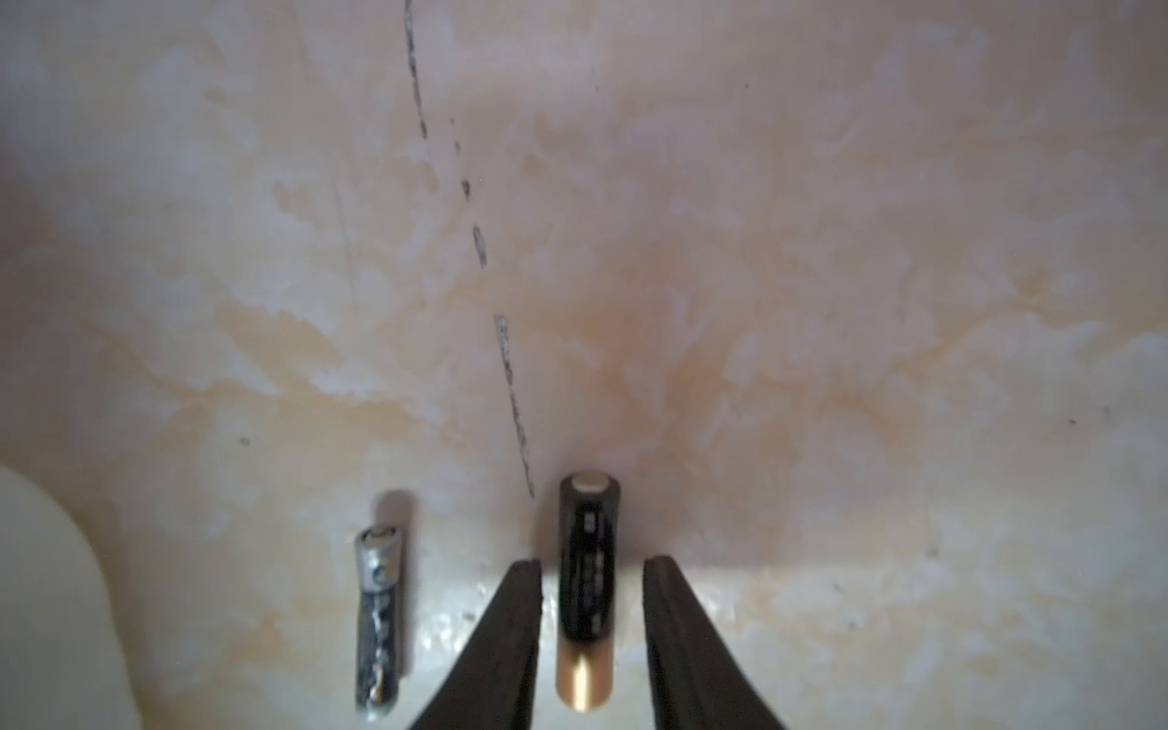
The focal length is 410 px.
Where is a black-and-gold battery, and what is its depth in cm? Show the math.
Position in the image: (590, 490)
Edges: (559, 590), (614, 592)
Size in pixels = √((614 - 559)² + (592 - 590)²) = 55 px
Real size ≈ 1.3 cm
Depth = focal length × real size / size in pixels = 410 × 1.3 / 55 = 9.7 cm
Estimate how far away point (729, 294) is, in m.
0.097
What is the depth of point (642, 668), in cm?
10.8
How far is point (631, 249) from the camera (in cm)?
9.6
